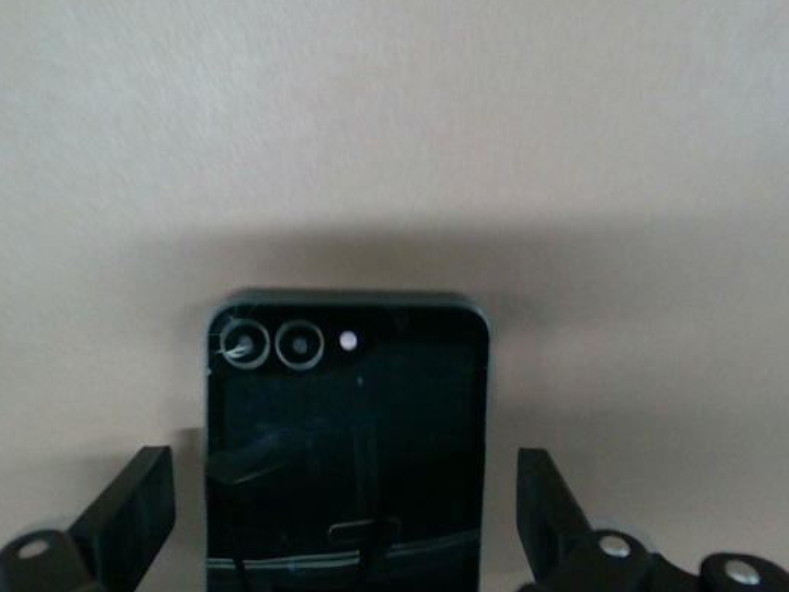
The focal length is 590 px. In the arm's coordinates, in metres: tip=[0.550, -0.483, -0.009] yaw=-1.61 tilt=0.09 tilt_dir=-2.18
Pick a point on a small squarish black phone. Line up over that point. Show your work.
Small squarish black phone: pixel (343, 462)
Going straight down, the gripper lands at: (345, 462)
Gap right in the image ≈ 0.000 m
Gap up in the image ≈ 0.010 m
Image right, in the arm's axes = (cos(yaw), sin(yaw)) = (cos(-1.61), sin(-1.61)) = (-0.039, -0.999)
Image up, in the arm's axes = (-sin(yaw), cos(yaw)) = (0.999, -0.039)
Move = gap right × image right + gap up × image up = 0.000 × (-0.039, -0.999) + 0.010 × (0.999, -0.039) = (0.010, 0.000) m
Goal = tip + move = (0.550, -0.483) + (0.010, 0.000) = (0.560, -0.483) m
Distance to move = √(0.010² + 0.000²) = 0.010 m
Lined up to begin with (within 0.02 m)? 0.010 < 0.02, so yes
